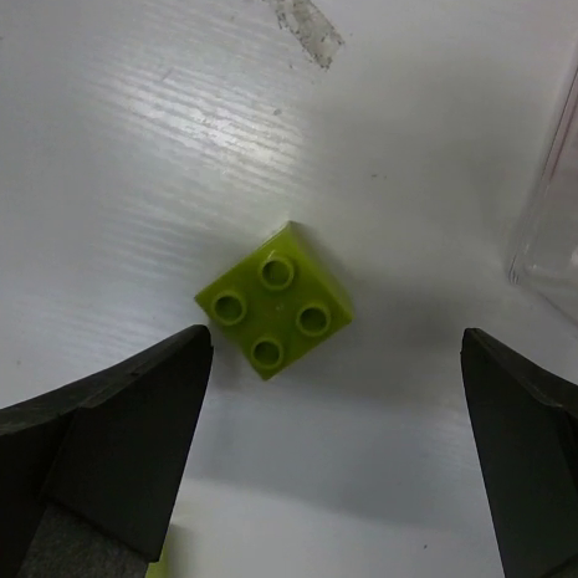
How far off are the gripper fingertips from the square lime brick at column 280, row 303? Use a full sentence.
Measured at the fingertips, my distance to the square lime brick at column 280, row 303 is 25 mm.
